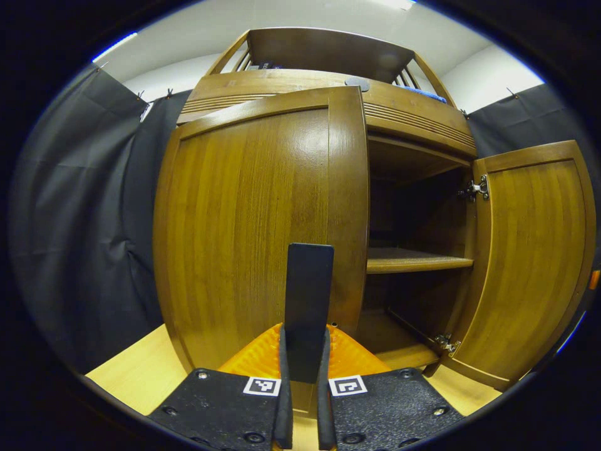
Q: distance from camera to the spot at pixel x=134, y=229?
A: 0.707 m
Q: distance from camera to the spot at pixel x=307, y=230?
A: 0.158 m
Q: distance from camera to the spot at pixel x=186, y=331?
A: 0.205 m
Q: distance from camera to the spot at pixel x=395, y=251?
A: 0.454 m
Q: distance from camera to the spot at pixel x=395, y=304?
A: 0.564 m
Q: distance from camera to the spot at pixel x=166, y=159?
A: 0.216 m
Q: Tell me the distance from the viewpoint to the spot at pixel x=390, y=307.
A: 0.590 m
